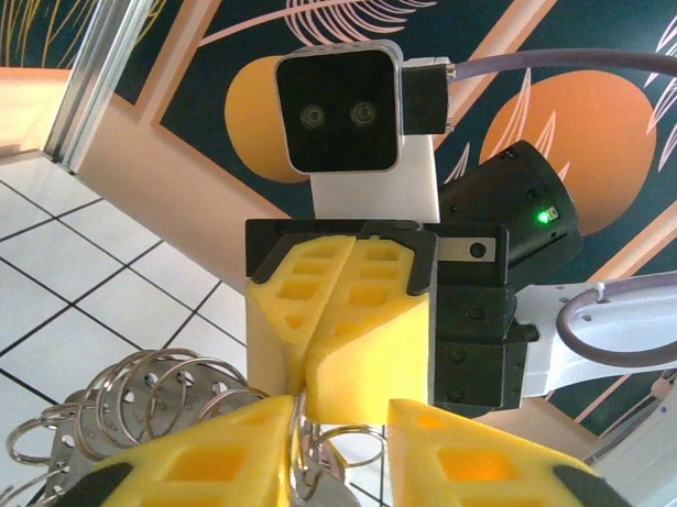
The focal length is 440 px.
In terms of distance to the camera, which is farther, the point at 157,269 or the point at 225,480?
the point at 157,269

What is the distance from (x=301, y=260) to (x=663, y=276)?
0.279 m

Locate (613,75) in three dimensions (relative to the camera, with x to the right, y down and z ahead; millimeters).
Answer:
(350, -227, 554)

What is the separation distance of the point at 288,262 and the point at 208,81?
569mm

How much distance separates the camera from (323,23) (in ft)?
1.877

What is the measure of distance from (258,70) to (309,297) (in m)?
0.566

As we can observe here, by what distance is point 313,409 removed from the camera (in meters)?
0.091

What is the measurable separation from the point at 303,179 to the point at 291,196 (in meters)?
0.033

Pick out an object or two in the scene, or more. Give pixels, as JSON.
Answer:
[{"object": "rings", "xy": [151, 384]}]

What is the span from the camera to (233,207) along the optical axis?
0.681 m

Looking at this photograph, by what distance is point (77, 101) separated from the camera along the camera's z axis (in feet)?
2.026

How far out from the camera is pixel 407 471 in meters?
0.073

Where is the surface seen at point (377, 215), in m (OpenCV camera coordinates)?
(0.016, -0.016, 0.181)

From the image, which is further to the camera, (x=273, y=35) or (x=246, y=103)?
(x=246, y=103)

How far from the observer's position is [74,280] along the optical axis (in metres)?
0.465

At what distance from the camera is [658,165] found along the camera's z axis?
1.929 feet

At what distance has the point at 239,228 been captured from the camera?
0.693 m
